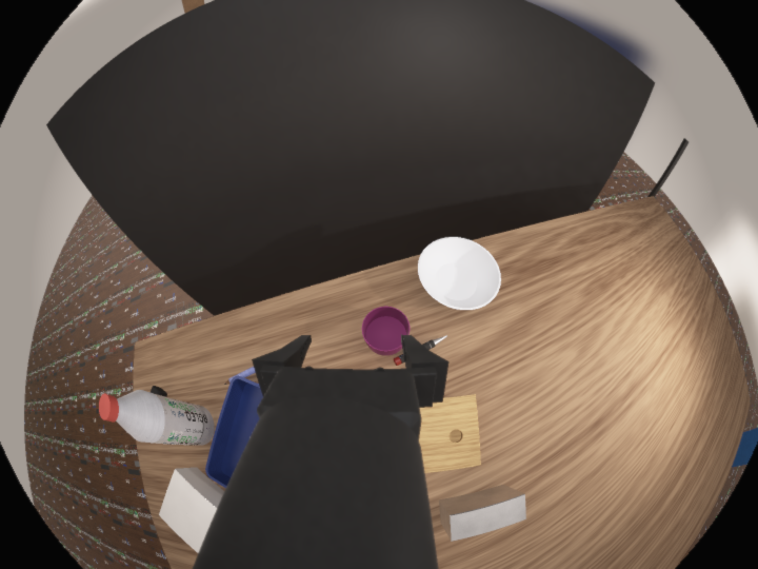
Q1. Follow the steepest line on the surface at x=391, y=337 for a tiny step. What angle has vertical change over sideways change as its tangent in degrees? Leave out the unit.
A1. 0

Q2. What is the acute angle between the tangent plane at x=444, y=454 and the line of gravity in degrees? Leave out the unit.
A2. 90

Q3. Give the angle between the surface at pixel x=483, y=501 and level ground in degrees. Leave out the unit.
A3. 90

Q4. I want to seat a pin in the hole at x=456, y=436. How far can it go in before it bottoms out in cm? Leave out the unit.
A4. 0.7

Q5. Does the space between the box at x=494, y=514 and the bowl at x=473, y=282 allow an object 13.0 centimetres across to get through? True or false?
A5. true

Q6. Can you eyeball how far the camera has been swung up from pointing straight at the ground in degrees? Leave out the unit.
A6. 31

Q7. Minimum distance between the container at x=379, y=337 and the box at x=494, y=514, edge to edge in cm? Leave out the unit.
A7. 21.8

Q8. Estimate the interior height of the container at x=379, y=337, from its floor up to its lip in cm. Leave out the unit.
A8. 2.9

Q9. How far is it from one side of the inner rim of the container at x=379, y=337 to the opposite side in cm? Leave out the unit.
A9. 6.3

